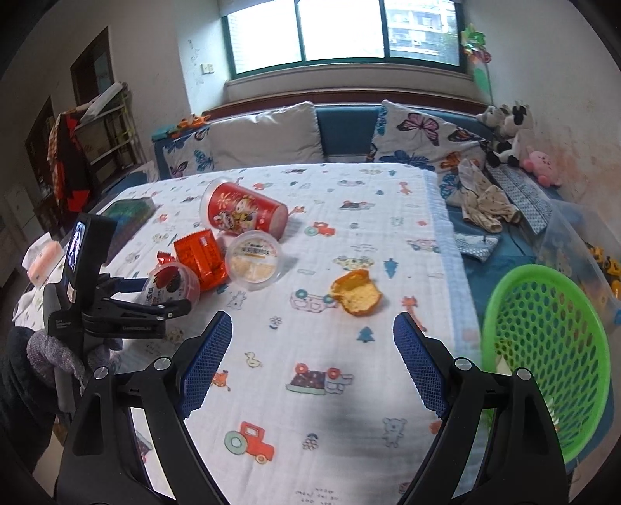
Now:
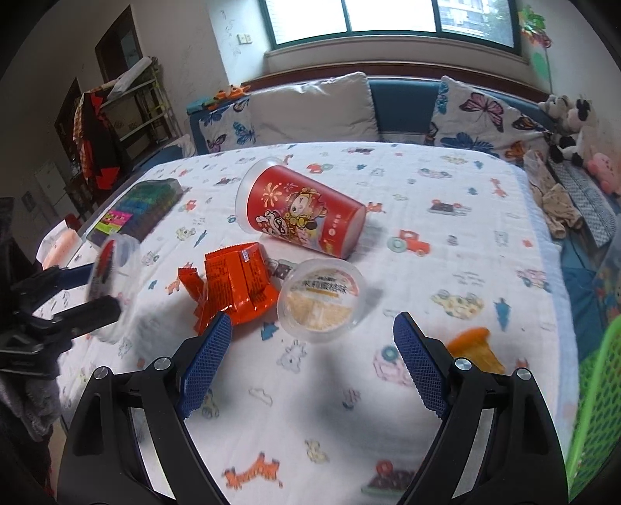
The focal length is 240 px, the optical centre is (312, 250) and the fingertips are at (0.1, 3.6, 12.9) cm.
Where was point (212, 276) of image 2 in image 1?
[182, 259]
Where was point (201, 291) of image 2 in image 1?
[175, 270]
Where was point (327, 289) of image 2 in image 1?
[257, 253]
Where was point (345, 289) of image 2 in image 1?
[268, 253]
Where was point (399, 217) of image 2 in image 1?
[316, 214]
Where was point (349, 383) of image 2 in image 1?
[274, 313]
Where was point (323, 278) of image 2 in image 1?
[253, 245]
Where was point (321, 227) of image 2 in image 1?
[255, 219]
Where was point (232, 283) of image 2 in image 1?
[198, 263]
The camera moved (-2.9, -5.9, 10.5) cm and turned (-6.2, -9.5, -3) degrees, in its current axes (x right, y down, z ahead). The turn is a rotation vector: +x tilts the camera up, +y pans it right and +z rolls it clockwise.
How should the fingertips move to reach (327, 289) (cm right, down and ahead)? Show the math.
Match in image 1: (257, 253)
Lens distortion: small
With the camera's turn undone = (257, 253) rotated by (6.2, 9.5, 3) degrees = (298, 225)
Parallax in y = 225 - 289 = -64 px
Pixels from centre = 225 - 250 = -25 px
Depth = (focal length × move down - pixels from centre × move ahead) / parallax = (240 × (-5.9) - (-25) × 10.5) / (-64) = (-1416 - (-262.5)) / (-64) = -1153.5 / (-64) = 18.0 cm
Right of the camera = (x - centre x) × depth / focal length = (327 - 312) × 18.0 / 240 = 1.1 cm
Down from the camera = (y - centre y) × depth / focal length = (289 - 250) × 18.0 / 240 = 2.9 cm
Offset = (right, down, depth) - fingertips = (1.1, 2.9, 18.0) - (0.1, 3.6, 12.9) = (1.0, -0.7, 5.1) cm
Between the fingers? no
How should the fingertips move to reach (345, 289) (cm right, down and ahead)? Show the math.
Match in image 1: (268, 253)
Lens distortion: small
With the camera's turn undone = (268, 253) rotated by (6.2, 9.5, 3) degrees = (309, 226)
Parallax in y = 226 - 289 = -63 px
Pixels from centre = 226 - 250 = -24 px
Depth = (focal length × move down - pixels from centre × move ahead) / parallax = (240 × (-5.9) - (-24) × 10.5) / (-63) = (-1416 - (-252)) / (-63) = -1164 / (-63) = 18.5 cm
Right of the camera = (x - centre x) × depth / focal length = (345 - 312) × 18.5 / 240 = 2.5 cm
Down from the camera = (y - centre y) × depth / focal length = (289 - 250) × 18.5 / 240 = 3.0 cm
Offset = (right, down, depth) - fingertips = (2.5, 3.0, 18.5) - (0.1, 3.6, 12.9) = (2.4, -0.6, 5.6) cm
Between the fingers? no
